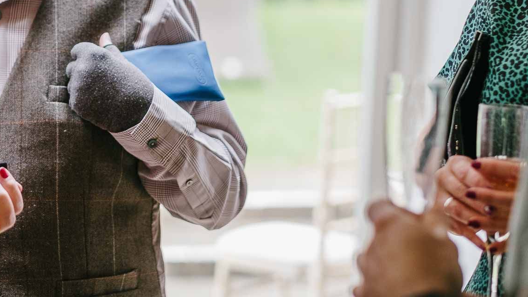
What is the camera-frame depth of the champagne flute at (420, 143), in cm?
217.1
